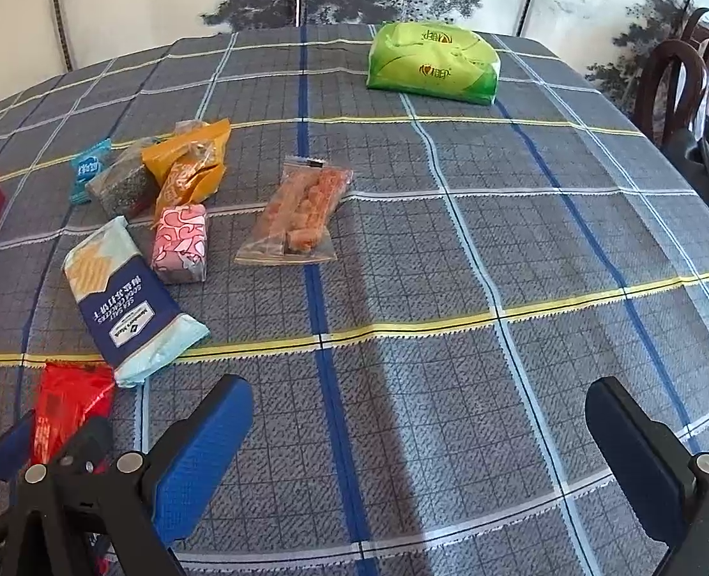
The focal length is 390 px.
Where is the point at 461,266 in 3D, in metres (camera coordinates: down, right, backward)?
(-0.013, 0.068, -0.244)

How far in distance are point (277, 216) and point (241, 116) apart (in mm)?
171

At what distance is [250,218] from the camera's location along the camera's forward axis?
264 millimetres

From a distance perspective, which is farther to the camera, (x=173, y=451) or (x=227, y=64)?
(x=227, y=64)

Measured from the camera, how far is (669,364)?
0.651 feet

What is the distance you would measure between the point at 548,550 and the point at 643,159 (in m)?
0.412

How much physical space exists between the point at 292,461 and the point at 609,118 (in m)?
0.507

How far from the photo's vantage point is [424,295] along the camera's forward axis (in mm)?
229

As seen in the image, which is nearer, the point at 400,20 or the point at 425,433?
the point at 425,433

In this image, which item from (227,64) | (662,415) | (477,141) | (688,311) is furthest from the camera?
(227,64)

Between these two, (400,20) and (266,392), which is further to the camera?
(400,20)

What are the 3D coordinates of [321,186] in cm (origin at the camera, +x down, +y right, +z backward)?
(-6.6, -2.3, -25.2)

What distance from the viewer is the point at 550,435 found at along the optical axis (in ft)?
0.586

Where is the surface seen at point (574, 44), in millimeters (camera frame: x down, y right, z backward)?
(-601, 519, -715)

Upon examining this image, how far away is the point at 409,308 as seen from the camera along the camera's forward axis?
0.734 ft

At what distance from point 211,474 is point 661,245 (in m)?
0.355

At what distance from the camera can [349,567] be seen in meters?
0.146

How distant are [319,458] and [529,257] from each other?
187 millimetres

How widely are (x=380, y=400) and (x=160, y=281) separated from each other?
143 millimetres

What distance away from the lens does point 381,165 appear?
299 mm

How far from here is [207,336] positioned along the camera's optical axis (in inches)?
8.31

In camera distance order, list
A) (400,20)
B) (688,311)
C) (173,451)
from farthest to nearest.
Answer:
1. (400,20)
2. (688,311)
3. (173,451)

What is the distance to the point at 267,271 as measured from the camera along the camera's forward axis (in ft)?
0.782
